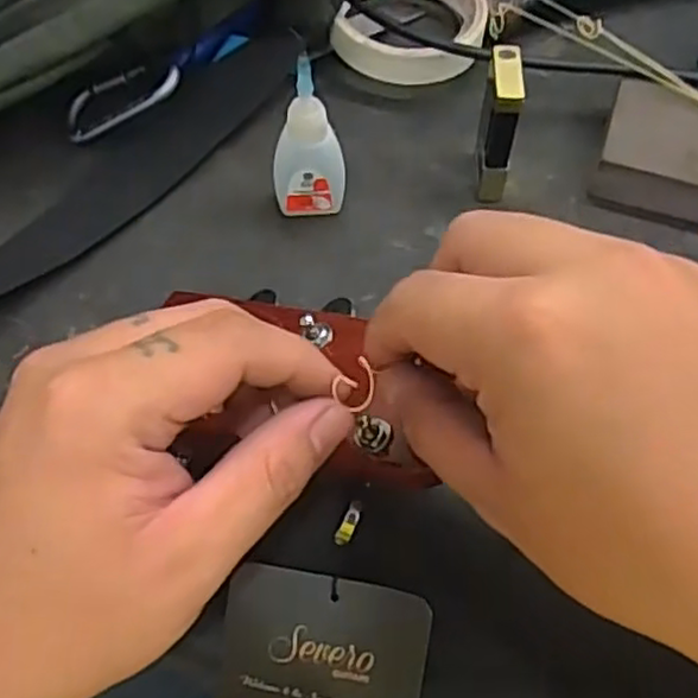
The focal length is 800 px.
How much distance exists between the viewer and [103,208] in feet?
1.33

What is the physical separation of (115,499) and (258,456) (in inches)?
1.67

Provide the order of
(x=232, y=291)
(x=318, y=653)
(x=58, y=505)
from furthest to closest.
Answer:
(x=232, y=291) → (x=318, y=653) → (x=58, y=505)

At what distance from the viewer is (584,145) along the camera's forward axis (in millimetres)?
430

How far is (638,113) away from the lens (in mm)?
410

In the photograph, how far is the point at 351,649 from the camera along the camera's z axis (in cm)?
29.3

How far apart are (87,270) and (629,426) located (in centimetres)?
28.4

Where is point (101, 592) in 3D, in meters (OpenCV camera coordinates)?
(-0.065, 0.064, 0.211)

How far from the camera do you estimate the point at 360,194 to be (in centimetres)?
41.5

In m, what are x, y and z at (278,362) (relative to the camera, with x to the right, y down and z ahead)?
(-0.020, 0.004, 0.234)

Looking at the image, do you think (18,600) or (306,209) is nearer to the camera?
(18,600)

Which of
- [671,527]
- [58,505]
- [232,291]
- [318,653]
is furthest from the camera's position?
[232,291]

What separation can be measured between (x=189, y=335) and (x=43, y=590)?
75 millimetres

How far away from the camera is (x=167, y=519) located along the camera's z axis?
0.21 metres

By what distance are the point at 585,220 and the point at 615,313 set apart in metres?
0.24

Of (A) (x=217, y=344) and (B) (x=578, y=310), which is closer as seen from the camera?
(B) (x=578, y=310)

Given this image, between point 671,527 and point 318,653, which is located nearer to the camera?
point 671,527

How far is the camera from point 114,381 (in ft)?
0.69

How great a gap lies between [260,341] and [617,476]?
0.10 meters

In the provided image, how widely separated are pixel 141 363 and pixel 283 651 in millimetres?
138

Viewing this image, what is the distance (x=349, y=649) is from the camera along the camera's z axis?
29.4 centimetres

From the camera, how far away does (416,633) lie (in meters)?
0.29

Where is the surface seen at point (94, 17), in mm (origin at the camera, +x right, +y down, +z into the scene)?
(-113, -148, 365)
